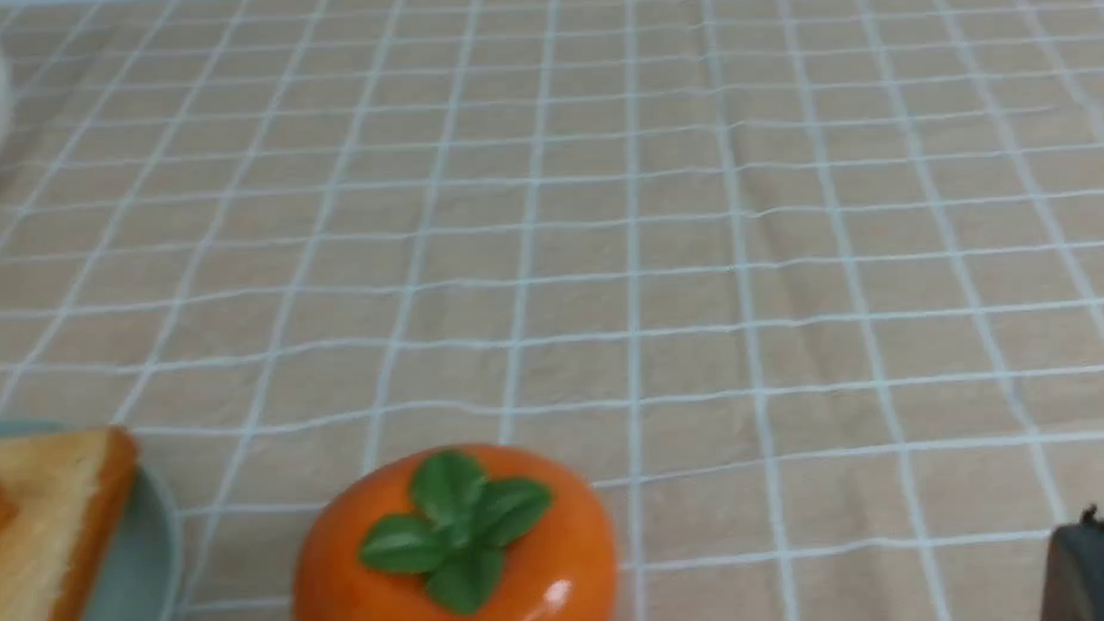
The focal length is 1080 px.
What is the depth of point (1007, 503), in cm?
36.6
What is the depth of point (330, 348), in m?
0.432
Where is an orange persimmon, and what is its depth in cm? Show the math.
Location: (452, 600)
Edge pixels: (294, 588), (614, 588)
Apparent span = 614 - 294 = 320 px
Physical span ≈ 8.4 cm
Depth = focal length × physical span / apparent span = 1080 × 8.4 / 320 = 28.4 cm
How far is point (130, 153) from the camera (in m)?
0.546
